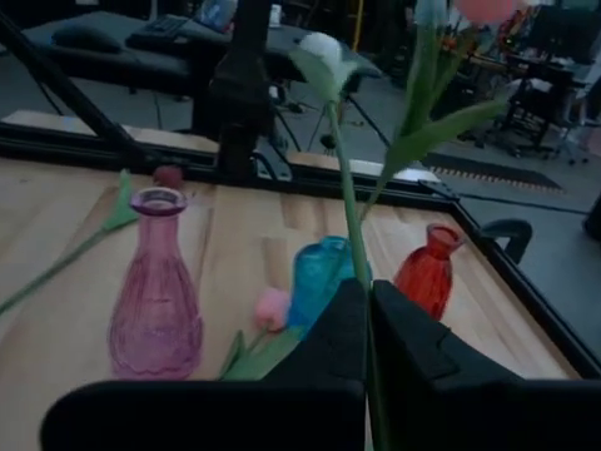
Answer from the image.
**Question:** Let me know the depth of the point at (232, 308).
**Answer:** roughly 15.5 inches

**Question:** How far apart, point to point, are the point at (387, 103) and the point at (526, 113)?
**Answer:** roughly 62.9 inches

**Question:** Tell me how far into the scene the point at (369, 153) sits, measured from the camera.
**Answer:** roughly 131.6 inches

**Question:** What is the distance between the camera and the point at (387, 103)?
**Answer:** roughly 189.8 inches

